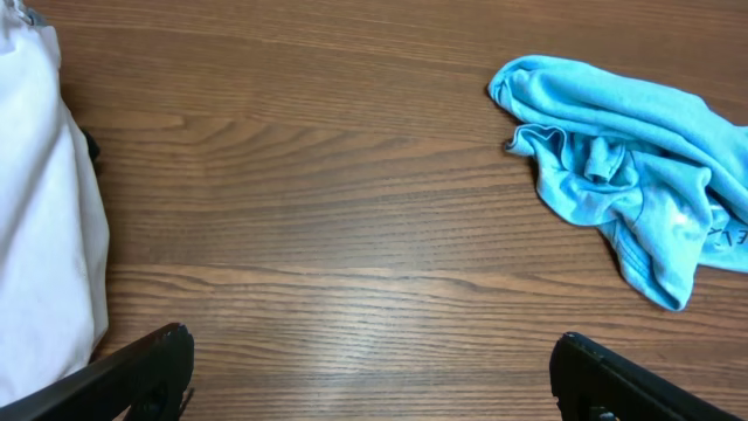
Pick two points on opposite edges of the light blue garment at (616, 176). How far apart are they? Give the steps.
Actual span: about 16.4 cm
Edges: (573, 222), (695, 96)
Span in the image = sqrt((695 - 573)^2 + (222 - 96)^2) = 175 px
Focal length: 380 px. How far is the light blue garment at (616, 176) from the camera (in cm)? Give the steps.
Distance = focal length * actual span / span in the image = 380 * 16.4 / 175 = 35.6 cm
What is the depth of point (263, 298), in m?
0.265
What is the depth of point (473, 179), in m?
0.334
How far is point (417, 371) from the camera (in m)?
0.266
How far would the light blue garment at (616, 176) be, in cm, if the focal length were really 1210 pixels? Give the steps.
Distance = focal length * actual span / span in the image = 1210 * 16.4 / 175 = 113.4 cm
